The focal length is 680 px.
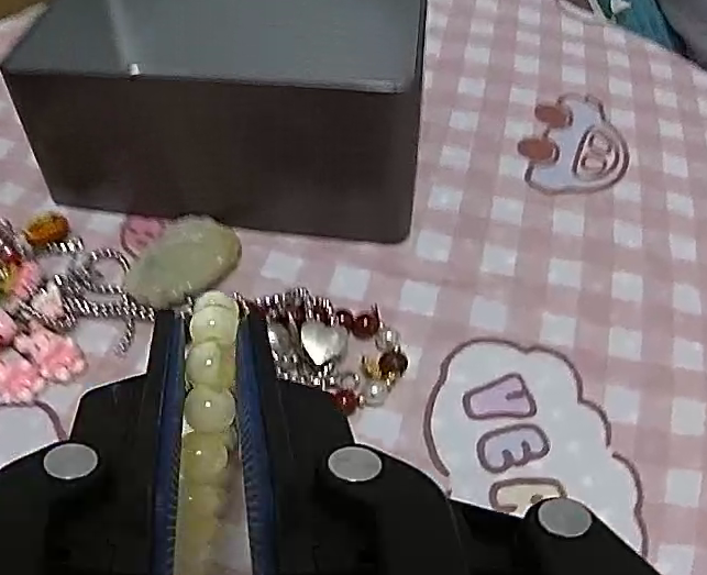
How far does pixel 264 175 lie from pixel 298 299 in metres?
0.04

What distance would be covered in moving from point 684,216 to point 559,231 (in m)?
0.06

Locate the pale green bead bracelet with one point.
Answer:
(207,405)

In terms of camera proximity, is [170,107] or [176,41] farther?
[176,41]

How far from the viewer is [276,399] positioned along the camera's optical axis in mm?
100

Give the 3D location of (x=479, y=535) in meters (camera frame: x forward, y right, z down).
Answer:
(0.082, 0.017, 0.031)

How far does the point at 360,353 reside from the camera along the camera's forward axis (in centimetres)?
21.5

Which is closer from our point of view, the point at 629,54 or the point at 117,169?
the point at 117,169

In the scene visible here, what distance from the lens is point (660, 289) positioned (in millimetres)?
230

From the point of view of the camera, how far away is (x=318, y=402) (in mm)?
101

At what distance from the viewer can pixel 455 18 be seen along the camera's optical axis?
331 mm

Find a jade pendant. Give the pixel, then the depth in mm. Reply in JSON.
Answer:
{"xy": [185, 263], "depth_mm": 224}

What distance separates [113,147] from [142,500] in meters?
0.17

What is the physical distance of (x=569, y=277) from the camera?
0.765ft

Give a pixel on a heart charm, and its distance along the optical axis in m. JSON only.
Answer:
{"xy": [332, 344], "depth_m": 0.209}

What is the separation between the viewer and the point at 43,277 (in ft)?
0.75

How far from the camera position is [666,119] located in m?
0.29

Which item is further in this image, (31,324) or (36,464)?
(31,324)

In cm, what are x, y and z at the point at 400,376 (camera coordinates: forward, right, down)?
(21.0, 1.5, 2.7)

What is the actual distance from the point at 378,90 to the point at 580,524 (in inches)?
5.65
